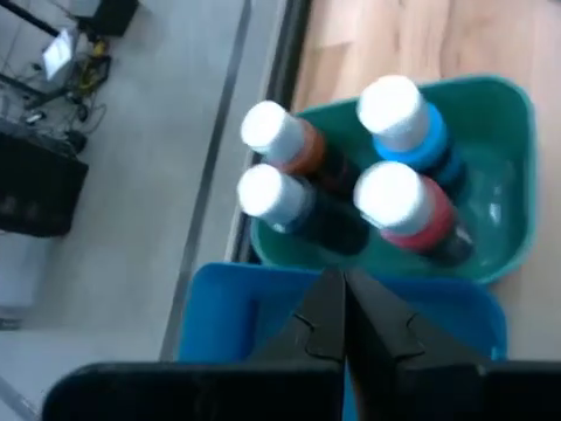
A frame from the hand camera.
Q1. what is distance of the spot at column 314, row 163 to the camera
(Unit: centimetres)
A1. 21.4 cm.

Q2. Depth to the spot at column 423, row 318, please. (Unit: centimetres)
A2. 7.0 cm.

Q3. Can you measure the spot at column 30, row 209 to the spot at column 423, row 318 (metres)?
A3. 2.611 m.

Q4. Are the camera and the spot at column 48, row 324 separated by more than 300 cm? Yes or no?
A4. No.

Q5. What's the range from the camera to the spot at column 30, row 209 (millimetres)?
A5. 2245 mm.

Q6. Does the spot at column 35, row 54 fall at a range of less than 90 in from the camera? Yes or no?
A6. No.

